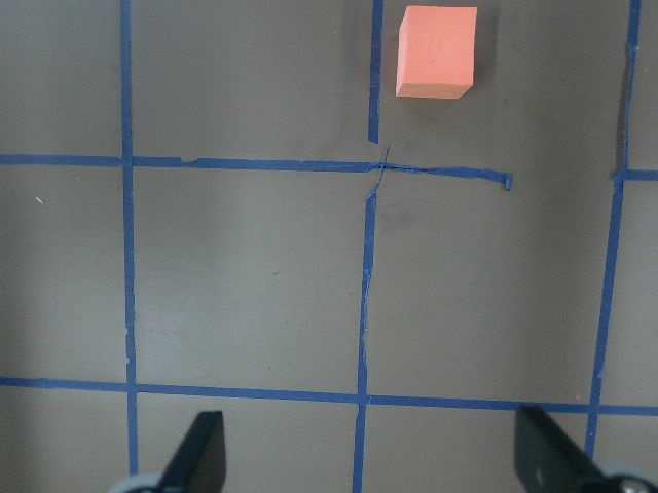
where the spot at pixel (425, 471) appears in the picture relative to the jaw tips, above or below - Below
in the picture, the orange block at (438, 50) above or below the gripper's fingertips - Above
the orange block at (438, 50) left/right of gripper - Right
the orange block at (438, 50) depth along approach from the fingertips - 10 inches
